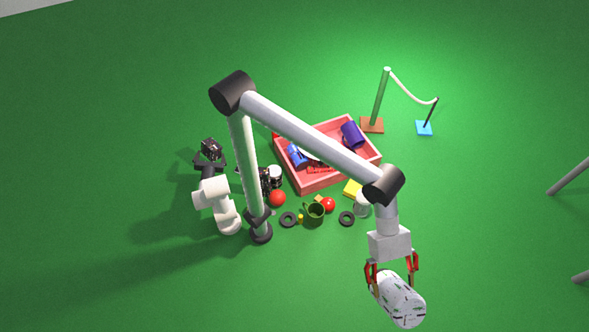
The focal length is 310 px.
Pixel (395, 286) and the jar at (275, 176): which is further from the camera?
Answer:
The jar at (275, 176).
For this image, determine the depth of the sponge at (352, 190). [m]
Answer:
1.3 meters.
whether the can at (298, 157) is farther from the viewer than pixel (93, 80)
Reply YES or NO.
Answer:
NO.
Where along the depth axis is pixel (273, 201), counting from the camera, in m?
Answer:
1.3 meters.
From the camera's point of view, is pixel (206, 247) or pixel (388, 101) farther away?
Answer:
Pixel (388, 101).
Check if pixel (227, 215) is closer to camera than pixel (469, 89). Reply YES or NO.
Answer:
YES.
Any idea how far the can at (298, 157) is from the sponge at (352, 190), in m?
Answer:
0.3 meters.
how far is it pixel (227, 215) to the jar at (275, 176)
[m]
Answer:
0.3 meters.
